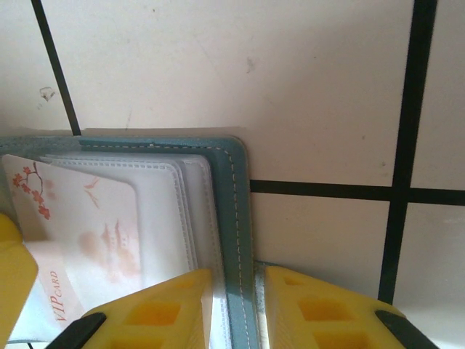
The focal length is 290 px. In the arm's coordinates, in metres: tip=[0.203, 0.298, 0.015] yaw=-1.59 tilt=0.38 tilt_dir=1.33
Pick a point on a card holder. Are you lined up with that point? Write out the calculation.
Card holder: pixel (235, 218)
Where the gripper would land: (238, 283)
Gap right in the image ≈ 0.000 m
Gap up in the image ≈ 0.025 m
Image right, in the arm's axes = (cos(yaw), sin(yaw)) = (cos(-1.59), sin(-1.59)) = (-0.019, -1.000)
Image up, in the arm's axes = (-sin(yaw), cos(yaw)) = (1.000, -0.019)
Move = gap right · image right + gap up · image up = 0.000 · (-0.019, -1.000) + 0.025 · (1.000, -0.019) = (0.025, 0.000) m
Target = tip + move = (0.203, 0.298) + (0.025, 0.000) = (0.228, 0.298) m
Distance to move = √(0.025² + 0.000²) = 0.025 m
Lined up (within 0.02 m)? 0.025 ≥ 0.02, so no
